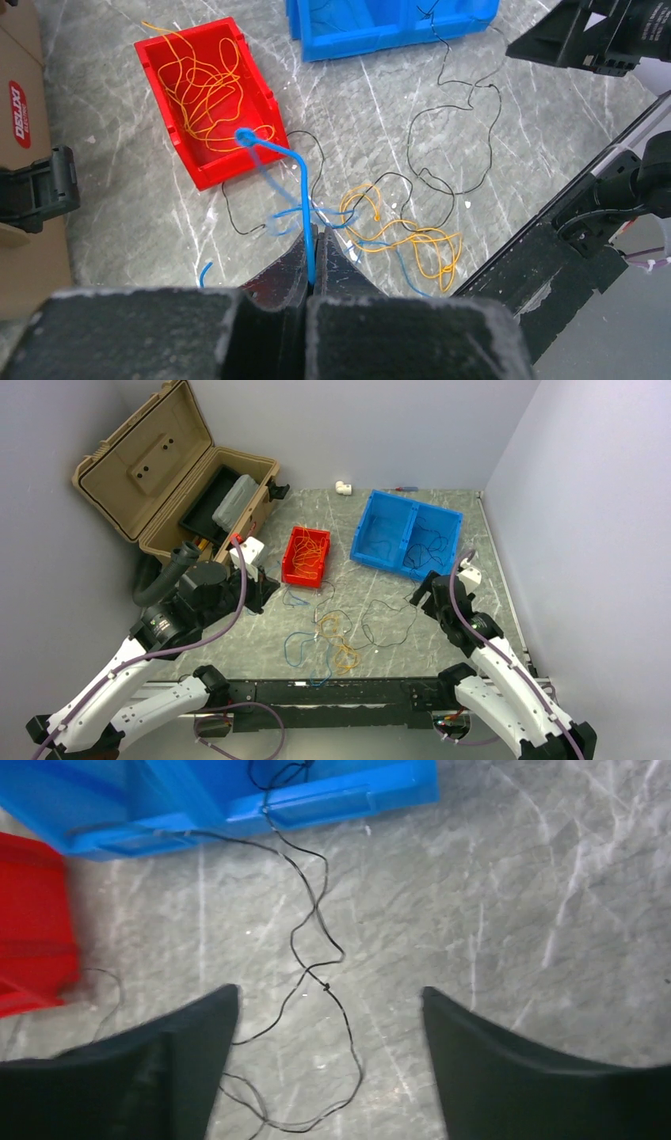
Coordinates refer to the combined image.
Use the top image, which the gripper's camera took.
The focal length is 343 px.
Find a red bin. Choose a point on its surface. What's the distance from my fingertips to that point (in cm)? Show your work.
Where the fingertips would meet: at (320, 232), depth ≈ 14.9 cm
Red bin: at (161, 95), depth ≈ 37.5 cm
Forward = object depth - fingertip depth = 37.5 - 14.9 = 22.6 cm
Right of the fingertips ≈ -18.5 cm
Down from the fingertips ≈ -12.4 cm
Straight-line distance = √(forward² + right² + down²) = √(22.6² + (-18.5)² + (-12.4)²) = 31.7 cm
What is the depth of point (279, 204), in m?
0.437
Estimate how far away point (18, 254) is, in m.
0.289
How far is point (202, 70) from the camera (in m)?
0.451
